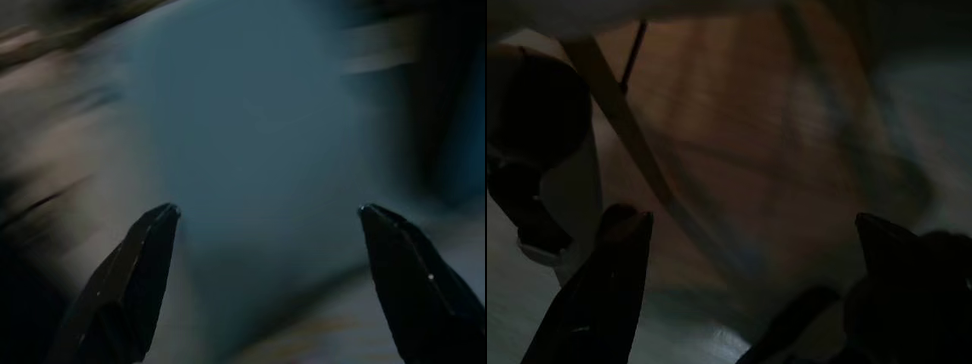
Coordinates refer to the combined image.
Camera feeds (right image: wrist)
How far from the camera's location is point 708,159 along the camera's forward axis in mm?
527

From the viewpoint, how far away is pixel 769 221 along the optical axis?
509 mm

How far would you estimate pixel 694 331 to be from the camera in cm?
51.5

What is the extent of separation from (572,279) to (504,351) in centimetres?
61.1

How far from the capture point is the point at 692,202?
530 millimetres

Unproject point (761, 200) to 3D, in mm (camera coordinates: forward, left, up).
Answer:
(513, -47, -27)

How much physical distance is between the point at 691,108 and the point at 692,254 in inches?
8.77

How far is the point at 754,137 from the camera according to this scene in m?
0.519

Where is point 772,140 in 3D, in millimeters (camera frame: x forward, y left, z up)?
(515, -64, 62)

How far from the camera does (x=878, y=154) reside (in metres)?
0.491

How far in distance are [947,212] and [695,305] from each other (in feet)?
1.237

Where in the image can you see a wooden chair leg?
(624, 130)

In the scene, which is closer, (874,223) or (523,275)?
(874,223)

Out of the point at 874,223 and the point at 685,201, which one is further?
the point at 685,201

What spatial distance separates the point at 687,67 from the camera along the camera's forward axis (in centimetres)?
54.7

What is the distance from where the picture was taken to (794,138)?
51.1 cm

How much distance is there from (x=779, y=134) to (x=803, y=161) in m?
0.056
